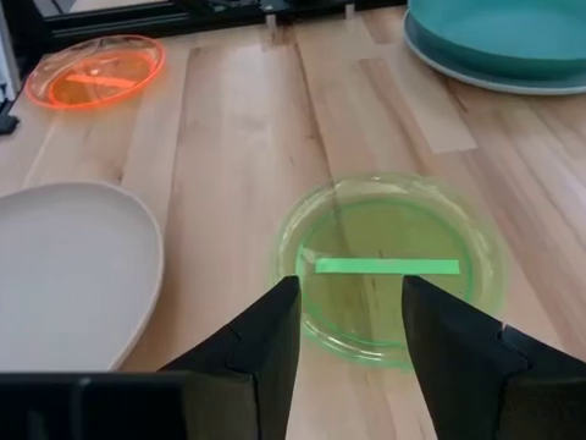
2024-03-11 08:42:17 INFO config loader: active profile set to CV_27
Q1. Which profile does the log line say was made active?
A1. CV_27

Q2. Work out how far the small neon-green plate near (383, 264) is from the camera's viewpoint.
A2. I'd estimate 270 millimeters.

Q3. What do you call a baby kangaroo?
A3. A joey

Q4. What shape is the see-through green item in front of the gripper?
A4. It is round.

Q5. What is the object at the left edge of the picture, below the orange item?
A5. A pale round plate

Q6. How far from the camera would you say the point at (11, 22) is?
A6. Around 490 millimeters.

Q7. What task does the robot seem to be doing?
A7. Handling plates on a table

